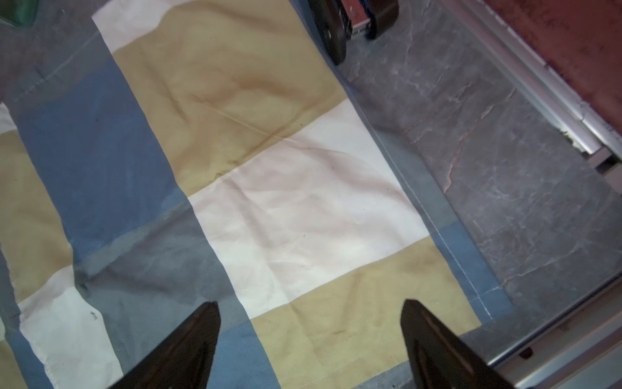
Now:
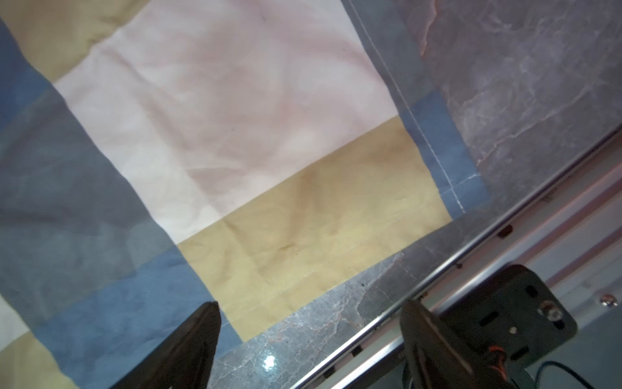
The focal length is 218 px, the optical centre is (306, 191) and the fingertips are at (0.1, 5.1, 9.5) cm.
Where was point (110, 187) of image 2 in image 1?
[210, 269]
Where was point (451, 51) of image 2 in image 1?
[464, 207]
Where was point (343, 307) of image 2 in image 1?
out of view
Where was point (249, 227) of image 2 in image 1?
[309, 312]
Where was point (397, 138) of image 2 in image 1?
[430, 253]
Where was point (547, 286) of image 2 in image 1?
out of view
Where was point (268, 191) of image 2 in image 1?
[326, 283]
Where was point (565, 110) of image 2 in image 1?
[562, 259]
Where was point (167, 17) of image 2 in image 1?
[269, 162]
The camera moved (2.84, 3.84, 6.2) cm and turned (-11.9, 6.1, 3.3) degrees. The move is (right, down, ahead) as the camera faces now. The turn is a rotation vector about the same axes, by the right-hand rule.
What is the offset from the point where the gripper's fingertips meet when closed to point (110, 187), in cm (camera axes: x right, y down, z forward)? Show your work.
Match in image 1: (210, 269)
Lens distortion: small
Without the rotation = (210, 269) rotated by (11.9, -6.1, -3.3) degrees = (190, 229)
Disparity in x = 190 − 110 = 80 px
Pixels from centre = 190 − 306 = -116 px
Depth = (focal length × move right − pixels from centre × move ahead) / disparity = (218 × 2.84 − (-116) × 6.2) / 80 = (619.12 − (-719.2)) / 80 = 1338.32 / 80 = 16.7 cm
Right of the camera = (x − centre x) × depth / focal length = (110 − 306) × 16.7 / 218 = -15.0 cm
Down from the camera = (y − centre y) × depth / focal length = (187 − 191) × 16.7 / 218 = -0.3 cm
Offset = (right, down, depth) − fingertips = (-15.0, -0.3, 16.7) − (0.1, 5.1, 9.5) = (-15.1, -5.4, 7.2) cm
Between the fingers? no
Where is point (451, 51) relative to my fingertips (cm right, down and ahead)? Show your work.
Match in image 1: (464, 207)
Lens distortion: small, but non-square pixels can throw off triangulation
Depth ≈ 14.4 cm
Right of the camera ≈ 9.6 cm
Down from the camera ≈ -8.6 cm
Offset = (right, down, depth) − fingertips = (9.6, -8.6, 14.4) − (0.1, 5.1, 9.5) = (9.5, -13.7, 4.9) cm
Between the fingers? no
